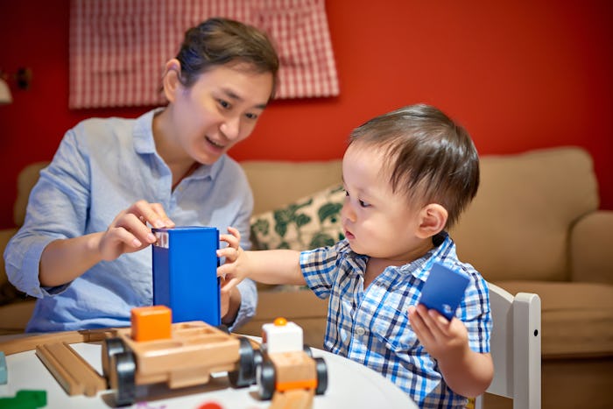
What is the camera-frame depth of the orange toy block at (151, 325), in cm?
73.2
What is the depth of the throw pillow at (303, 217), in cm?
227.9
